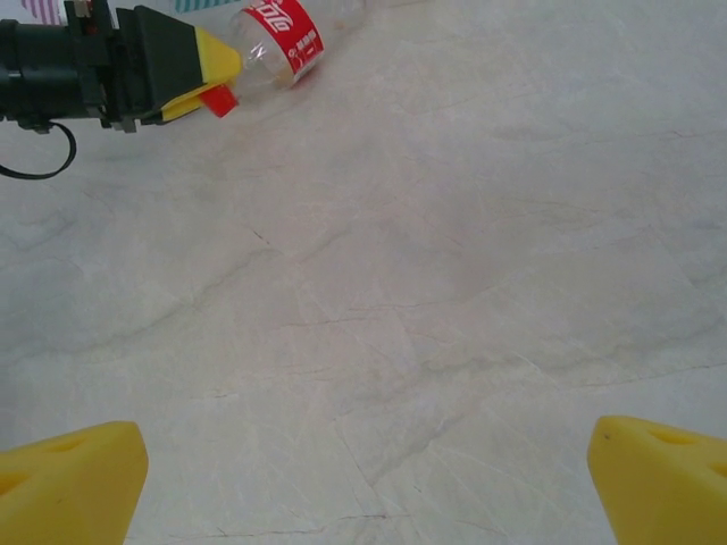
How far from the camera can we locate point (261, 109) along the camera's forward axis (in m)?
0.37

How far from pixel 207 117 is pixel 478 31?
0.23 m

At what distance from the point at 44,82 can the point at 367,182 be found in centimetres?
20.7

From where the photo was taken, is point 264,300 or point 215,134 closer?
point 264,300

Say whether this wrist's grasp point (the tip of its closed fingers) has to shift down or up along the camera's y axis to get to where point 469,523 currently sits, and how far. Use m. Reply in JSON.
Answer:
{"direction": "down", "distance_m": 0.092}

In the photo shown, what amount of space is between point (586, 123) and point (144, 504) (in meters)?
0.37

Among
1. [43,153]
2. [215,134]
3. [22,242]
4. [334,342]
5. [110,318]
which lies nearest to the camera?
[334,342]

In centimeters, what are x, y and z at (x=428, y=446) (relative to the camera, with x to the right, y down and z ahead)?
(3.9, 9.5, 24.3)

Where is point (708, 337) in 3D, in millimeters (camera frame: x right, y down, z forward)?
(177, 32, 223)

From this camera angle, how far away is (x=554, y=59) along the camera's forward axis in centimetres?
30.6

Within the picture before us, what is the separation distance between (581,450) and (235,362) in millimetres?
209

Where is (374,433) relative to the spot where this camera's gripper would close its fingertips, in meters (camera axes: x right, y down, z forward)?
(0.008, 0.056, 0.161)

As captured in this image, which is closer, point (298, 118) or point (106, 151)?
point (298, 118)

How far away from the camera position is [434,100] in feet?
1.06

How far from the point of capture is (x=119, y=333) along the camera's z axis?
333 millimetres

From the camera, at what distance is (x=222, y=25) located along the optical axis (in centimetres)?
42.8

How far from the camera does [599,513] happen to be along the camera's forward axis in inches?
8.31

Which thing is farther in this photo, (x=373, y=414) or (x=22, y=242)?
(x=22, y=242)

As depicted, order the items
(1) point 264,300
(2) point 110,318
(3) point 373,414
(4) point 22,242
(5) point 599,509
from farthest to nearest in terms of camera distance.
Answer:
1. (4) point 22,242
2. (2) point 110,318
3. (1) point 264,300
4. (3) point 373,414
5. (5) point 599,509

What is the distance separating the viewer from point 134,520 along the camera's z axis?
277mm

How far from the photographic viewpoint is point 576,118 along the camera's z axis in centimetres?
28.6

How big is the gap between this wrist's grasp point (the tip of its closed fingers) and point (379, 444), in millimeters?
170

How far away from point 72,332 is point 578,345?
359 millimetres

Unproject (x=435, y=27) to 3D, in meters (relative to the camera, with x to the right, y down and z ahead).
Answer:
(0.061, -0.193, 0.347)

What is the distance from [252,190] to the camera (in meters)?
0.34

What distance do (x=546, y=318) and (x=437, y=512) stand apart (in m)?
0.12

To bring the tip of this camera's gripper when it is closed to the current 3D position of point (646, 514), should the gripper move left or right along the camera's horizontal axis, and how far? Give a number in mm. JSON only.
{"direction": "right", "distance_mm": 48}
